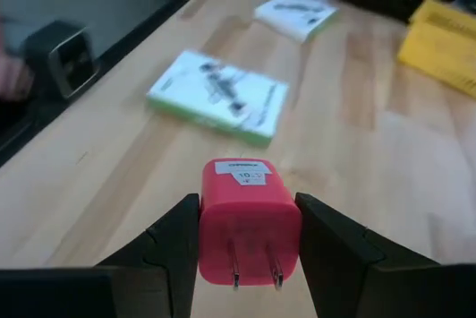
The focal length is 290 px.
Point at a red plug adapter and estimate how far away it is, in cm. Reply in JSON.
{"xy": [250, 216], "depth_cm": 8.8}
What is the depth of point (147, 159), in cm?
22.7
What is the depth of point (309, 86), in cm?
32.8
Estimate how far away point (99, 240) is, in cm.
18.2
